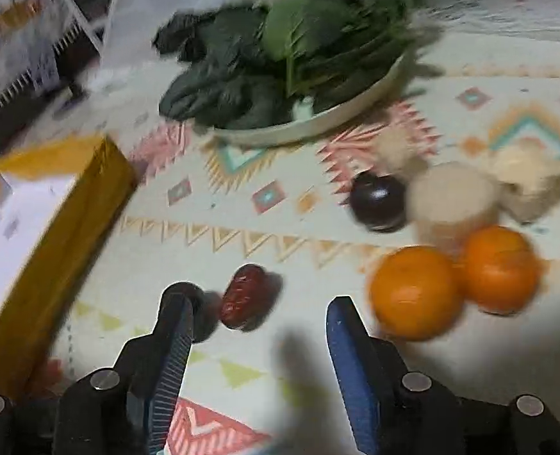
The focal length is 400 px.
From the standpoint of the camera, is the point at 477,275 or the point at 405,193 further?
the point at 405,193

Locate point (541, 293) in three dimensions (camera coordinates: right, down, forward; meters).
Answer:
(0.109, 0.029, 0.136)

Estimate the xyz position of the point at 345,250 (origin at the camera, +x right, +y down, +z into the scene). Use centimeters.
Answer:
(3.2, 1.1, 18.8)

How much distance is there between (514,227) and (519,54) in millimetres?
157

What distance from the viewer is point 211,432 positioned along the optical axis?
15.3 centimetres

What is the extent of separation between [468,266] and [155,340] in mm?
109

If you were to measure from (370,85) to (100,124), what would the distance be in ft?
1.036

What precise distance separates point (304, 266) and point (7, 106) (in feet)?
5.631

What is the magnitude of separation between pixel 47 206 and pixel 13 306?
0.160 metres

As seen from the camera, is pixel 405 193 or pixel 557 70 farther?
pixel 557 70

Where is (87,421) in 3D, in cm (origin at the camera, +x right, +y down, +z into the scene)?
(-3.6, 3.8, 6.2)

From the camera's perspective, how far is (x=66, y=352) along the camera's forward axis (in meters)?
0.209

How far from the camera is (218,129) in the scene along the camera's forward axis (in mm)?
261

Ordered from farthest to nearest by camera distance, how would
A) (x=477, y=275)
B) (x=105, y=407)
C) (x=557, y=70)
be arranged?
(x=557, y=70)
(x=477, y=275)
(x=105, y=407)

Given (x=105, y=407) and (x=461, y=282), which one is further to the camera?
(x=461, y=282)

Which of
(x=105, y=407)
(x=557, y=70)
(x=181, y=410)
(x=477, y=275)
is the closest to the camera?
(x=105, y=407)

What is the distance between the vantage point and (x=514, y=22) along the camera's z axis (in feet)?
0.780

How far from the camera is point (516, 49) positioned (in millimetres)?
233

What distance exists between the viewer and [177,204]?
25.7 centimetres

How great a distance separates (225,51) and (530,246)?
211mm

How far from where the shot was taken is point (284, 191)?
0.747ft

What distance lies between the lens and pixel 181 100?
0.242 meters

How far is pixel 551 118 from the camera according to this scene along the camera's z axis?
185 millimetres
